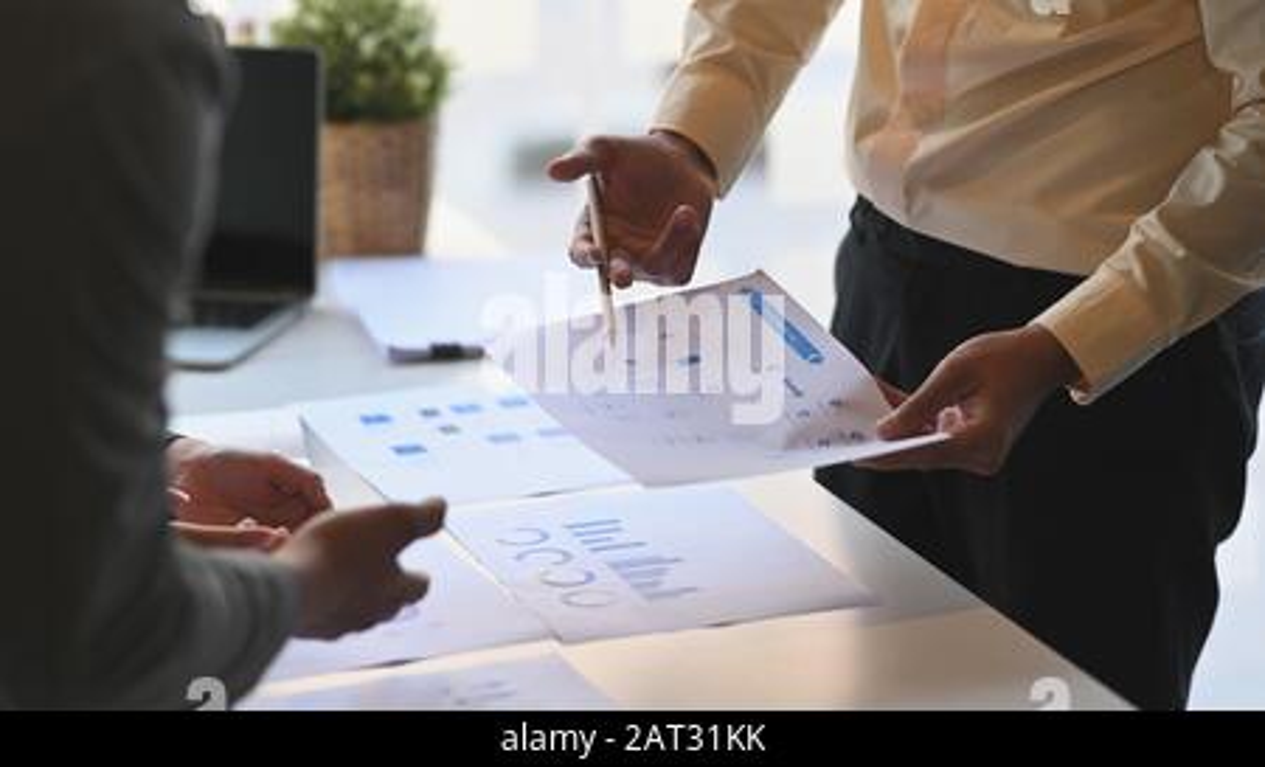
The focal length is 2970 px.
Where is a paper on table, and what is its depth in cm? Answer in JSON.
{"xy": [706, 386], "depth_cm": 216.4}
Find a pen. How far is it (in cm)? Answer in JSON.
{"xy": [605, 254], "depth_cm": 234.0}
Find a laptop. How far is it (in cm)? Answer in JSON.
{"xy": [260, 214], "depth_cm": 293.1}
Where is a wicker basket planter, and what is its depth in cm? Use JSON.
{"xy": [375, 186], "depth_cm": 305.7}
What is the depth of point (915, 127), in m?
2.378
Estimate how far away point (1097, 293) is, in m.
2.176
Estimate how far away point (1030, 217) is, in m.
2.291
